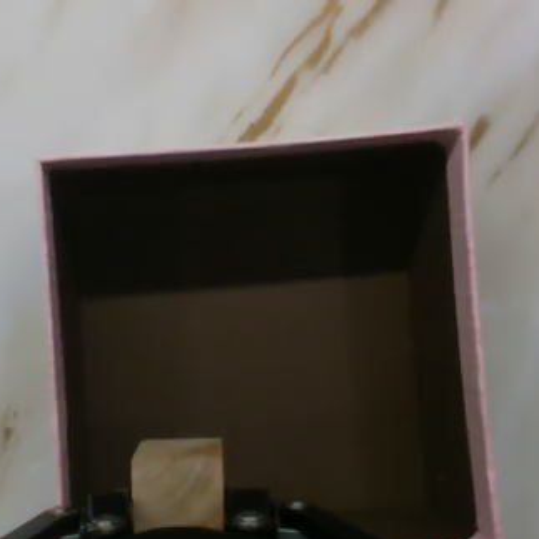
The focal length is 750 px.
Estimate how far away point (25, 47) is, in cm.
32.0
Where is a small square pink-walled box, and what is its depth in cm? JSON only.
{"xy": [262, 269], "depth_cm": 31.7}
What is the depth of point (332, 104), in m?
0.322
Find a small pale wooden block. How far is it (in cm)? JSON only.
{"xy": [177, 466], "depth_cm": 14.6}
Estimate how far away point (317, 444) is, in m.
0.315
